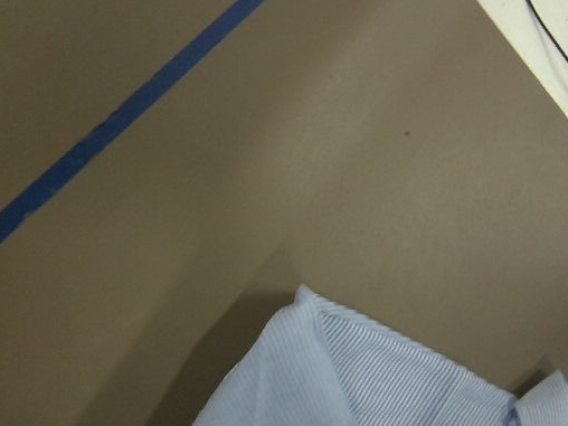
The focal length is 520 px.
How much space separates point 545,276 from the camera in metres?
0.356

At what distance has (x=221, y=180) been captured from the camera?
27.4cm

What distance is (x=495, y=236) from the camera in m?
0.343

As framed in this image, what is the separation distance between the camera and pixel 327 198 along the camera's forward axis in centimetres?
29.8

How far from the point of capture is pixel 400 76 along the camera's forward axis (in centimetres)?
33.0

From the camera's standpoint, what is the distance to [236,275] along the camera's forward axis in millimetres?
270

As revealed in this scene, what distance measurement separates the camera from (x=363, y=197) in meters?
0.307

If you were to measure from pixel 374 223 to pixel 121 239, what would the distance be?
0.144 m

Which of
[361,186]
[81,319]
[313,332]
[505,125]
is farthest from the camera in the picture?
[505,125]

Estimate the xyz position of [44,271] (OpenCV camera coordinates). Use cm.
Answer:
(-10.8, 2.6, 23.5)

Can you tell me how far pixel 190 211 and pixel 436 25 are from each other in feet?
0.688

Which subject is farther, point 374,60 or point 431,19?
point 431,19

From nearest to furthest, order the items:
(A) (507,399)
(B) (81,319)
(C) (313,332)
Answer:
(B) (81,319)
(C) (313,332)
(A) (507,399)

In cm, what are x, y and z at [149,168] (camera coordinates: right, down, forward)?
(-6.7, -2.2, 26.0)

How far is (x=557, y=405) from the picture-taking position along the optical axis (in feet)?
1.100

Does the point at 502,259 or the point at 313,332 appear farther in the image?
the point at 502,259

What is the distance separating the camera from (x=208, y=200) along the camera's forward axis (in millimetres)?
270

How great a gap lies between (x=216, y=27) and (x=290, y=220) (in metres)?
0.112

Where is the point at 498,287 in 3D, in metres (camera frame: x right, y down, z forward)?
(0.140, 0.049, 0.338)

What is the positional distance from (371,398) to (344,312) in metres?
0.051

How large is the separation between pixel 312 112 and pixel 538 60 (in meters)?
0.357

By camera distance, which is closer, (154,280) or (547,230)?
(154,280)

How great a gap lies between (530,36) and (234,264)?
441 millimetres
